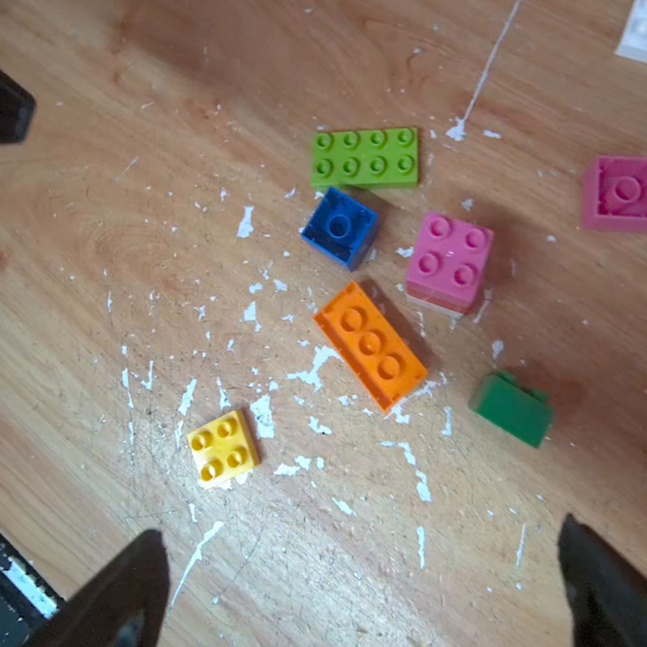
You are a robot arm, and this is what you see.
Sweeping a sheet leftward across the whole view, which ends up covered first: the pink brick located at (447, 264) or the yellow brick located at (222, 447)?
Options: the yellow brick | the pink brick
the pink brick
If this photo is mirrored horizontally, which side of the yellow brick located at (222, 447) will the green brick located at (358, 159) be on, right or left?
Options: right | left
left
